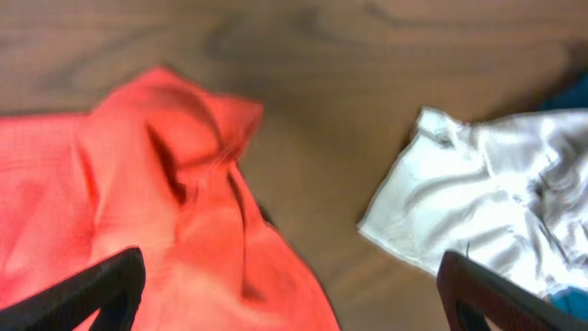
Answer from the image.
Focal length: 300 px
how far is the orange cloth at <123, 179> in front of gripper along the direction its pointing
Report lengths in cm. 11.8
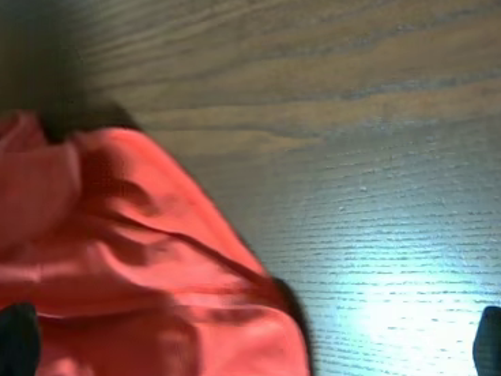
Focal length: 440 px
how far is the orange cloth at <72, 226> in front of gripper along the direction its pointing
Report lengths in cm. 18.7
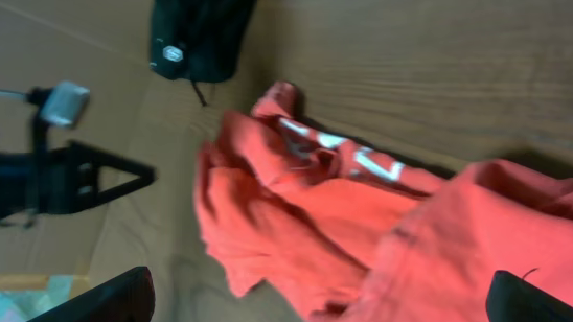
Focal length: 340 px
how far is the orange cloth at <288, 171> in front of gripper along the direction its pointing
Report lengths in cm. 21.0
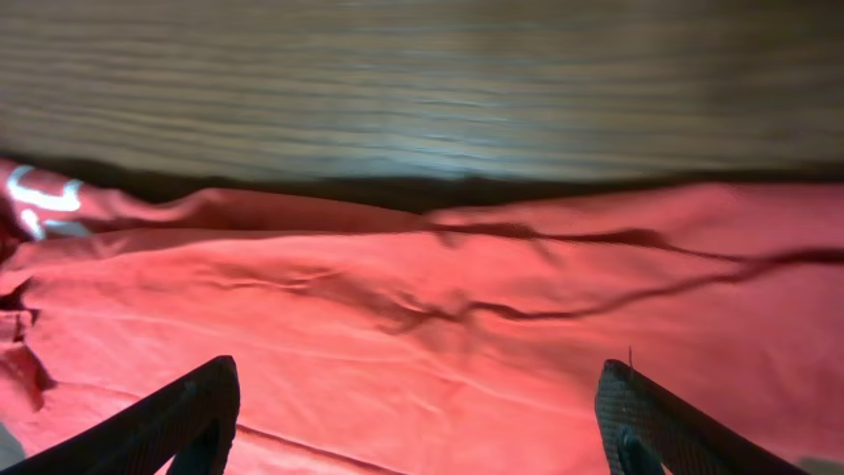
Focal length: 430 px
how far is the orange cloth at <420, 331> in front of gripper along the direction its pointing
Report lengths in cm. 7.7
